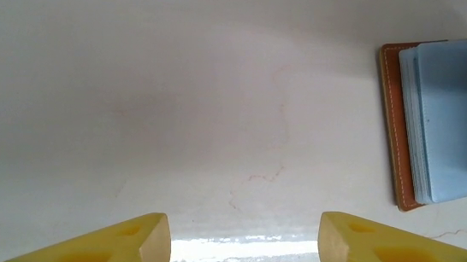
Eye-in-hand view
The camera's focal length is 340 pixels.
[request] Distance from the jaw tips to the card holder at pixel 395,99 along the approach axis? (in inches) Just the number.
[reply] 4.6
